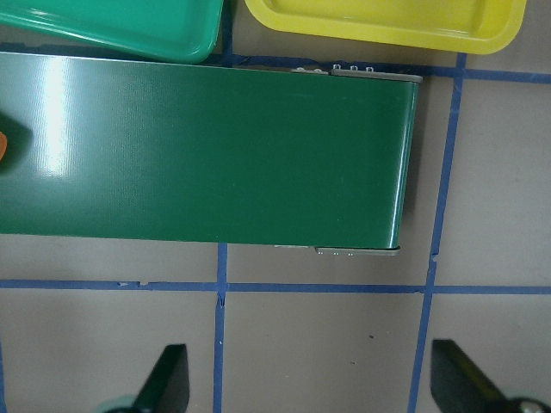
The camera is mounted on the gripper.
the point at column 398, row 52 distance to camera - 401 millimetres
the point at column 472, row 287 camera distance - 467 millimetres
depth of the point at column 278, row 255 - 440 millimetres
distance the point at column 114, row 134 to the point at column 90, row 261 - 164 millimetres
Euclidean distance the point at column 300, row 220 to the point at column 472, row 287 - 248 millimetres
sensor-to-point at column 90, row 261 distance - 427 millimetres
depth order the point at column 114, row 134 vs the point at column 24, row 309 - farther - the point at column 24, row 309
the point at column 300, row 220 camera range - 357 millimetres
